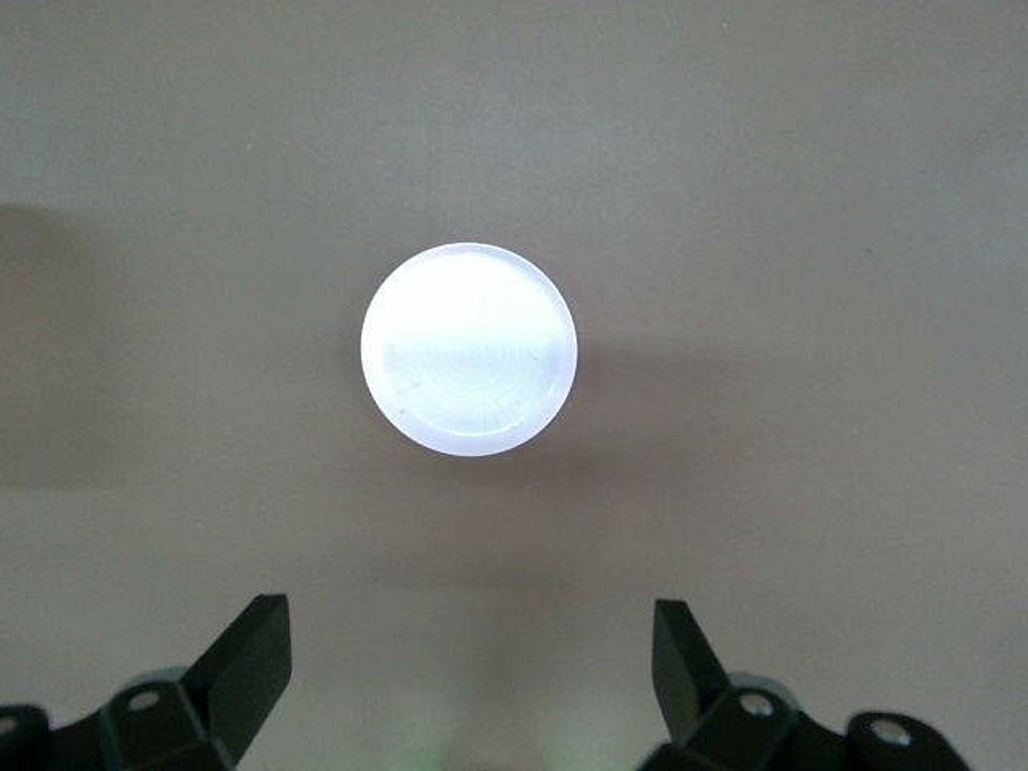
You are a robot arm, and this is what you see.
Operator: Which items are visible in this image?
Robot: A round white object and two black gripper fingers are visible.
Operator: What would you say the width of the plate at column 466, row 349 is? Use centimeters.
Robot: about 18.7cm
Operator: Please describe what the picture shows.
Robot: The picture shows a bright white circular object on a plain grey-beige surface with soft shadows, with two black gripper fingers reaching in from the bottom corners.
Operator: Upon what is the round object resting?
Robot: The round object is resting on a plain greyish surface.
